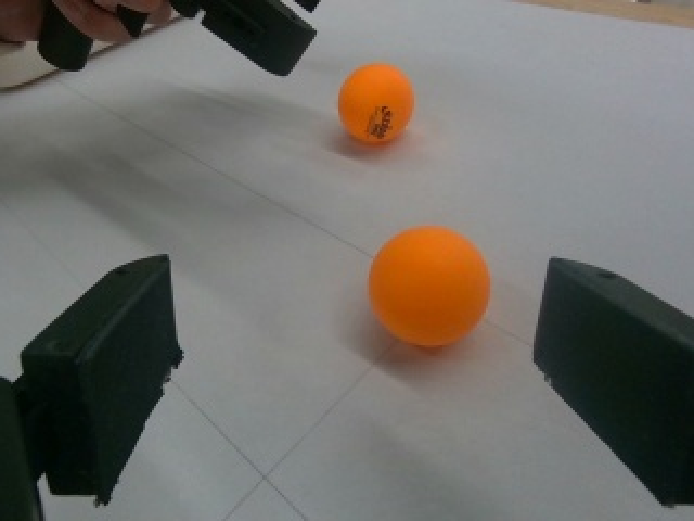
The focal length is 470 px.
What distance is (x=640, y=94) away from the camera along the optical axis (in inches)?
11.13

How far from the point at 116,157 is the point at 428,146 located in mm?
183

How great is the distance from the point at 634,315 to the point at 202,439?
5.02 inches

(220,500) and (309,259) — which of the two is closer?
(220,500)

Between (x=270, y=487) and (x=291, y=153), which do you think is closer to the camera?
(x=270, y=487)

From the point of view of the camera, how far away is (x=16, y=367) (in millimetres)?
172

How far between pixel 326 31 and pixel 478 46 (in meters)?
0.122

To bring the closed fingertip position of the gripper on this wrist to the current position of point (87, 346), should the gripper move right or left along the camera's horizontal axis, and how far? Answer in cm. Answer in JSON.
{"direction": "left", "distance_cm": 3.5}

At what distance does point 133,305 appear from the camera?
0.240 ft

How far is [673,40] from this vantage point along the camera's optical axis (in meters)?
0.329

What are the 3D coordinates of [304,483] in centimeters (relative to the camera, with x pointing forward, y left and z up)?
(14.0, 1.3, -6.6)

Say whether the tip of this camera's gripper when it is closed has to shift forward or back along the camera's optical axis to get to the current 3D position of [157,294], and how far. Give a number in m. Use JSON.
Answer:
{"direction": "back", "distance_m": 0.030}

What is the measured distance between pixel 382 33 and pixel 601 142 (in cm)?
19.6

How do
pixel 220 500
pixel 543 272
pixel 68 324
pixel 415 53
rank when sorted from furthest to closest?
1. pixel 415 53
2. pixel 543 272
3. pixel 220 500
4. pixel 68 324

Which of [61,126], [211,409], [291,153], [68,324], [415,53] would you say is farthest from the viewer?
[415,53]

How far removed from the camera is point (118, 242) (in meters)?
0.220

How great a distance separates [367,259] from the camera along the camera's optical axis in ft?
0.666

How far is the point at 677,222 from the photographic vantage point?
0.208 meters

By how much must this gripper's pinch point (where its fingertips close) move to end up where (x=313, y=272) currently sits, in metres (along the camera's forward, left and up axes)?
(0.086, 0.015, 0.001)

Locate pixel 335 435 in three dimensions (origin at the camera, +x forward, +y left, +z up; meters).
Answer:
(0.150, 0.004, -0.055)

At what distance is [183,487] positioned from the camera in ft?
0.458

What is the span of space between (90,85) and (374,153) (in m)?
0.240

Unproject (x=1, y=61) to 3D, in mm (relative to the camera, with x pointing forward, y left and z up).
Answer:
(329, 257, 148)

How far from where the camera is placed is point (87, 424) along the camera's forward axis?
61 millimetres

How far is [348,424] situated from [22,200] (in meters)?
0.222

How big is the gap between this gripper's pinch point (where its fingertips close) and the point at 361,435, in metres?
0.061

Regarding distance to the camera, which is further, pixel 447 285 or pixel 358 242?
pixel 358 242
